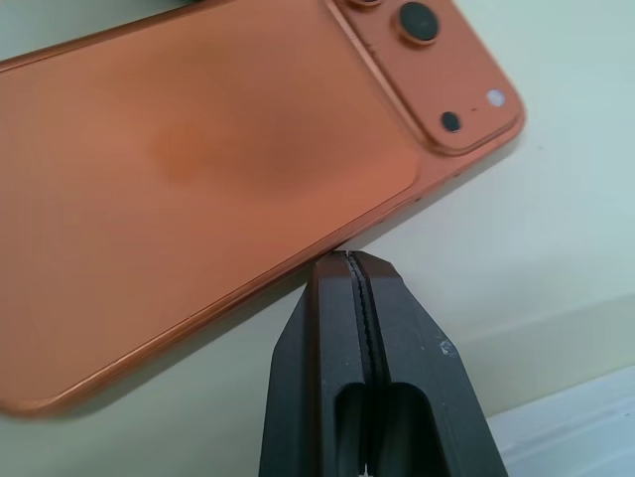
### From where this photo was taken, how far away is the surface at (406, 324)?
about 2.6 in

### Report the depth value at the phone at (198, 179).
about 3.6 in

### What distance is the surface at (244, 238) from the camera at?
about 3.5 in

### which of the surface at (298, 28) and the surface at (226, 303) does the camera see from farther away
the surface at (298, 28)

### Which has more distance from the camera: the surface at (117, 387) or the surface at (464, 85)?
the surface at (464, 85)

